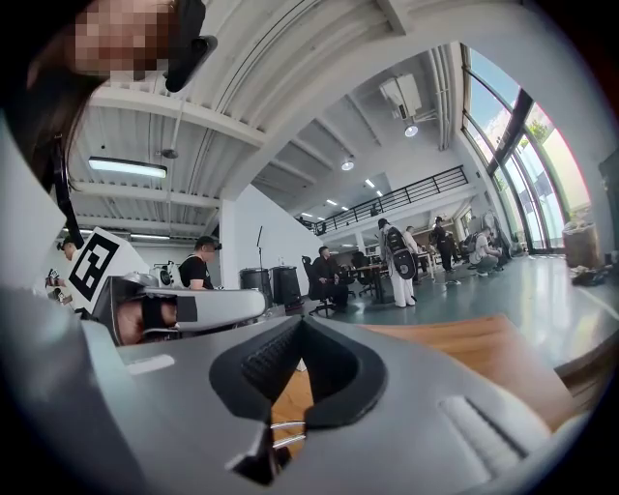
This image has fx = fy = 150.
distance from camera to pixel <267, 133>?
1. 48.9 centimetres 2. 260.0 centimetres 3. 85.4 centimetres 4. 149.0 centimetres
4. 149.0 centimetres
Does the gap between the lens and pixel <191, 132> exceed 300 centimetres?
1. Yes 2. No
2. No
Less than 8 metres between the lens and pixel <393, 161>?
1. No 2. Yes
2. Yes
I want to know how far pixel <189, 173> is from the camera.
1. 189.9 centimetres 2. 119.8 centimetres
1. 189.9 centimetres
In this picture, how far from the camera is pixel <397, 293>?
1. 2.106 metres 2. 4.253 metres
1. 2.106 metres
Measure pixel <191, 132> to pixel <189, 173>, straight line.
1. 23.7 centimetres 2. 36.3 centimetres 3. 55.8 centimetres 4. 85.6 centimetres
4. 85.6 centimetres
